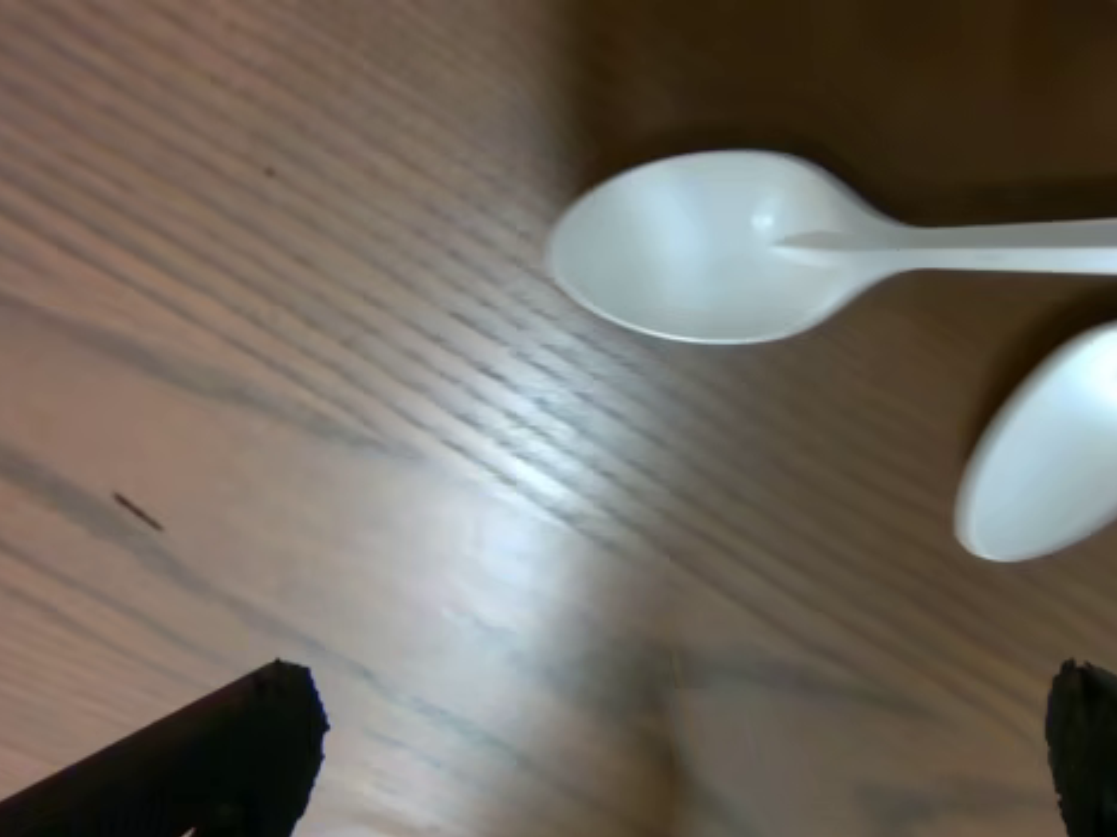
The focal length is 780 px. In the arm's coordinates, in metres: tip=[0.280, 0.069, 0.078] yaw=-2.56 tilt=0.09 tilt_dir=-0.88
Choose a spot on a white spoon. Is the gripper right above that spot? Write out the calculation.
White spoon: pixel (721, 247)
Going straight down, the gripper lands at: (675, 436)
Offset right in the image: about 0.008 m
Offset up in the image: about 0.045 m
Image right, in the arm's axes = (cos(yaw), sin(yaw)) = (cos(-2.56), sin(-2.56)) = (-0.836, -0.549)
Image up, in the arm's axes = (-sin(yaw), cos(yaw)) = (0.549, -0.836)
Move = offset right * image right + offset up * image up = 0.008 * (-0.836, -0.549) + 0.045 * (0.549, -0.836) = (0.018, -0.042) m
New position = tip + move = (0.280, 0.069) + (0.018, -0.042) = (0.298, 0.027) m
Distance to move = sqrt(0.018^2 + (-0.042)^2) = 0.046 m
Lined up (within 0.02 m)? 0.046 >= 0.02, so no
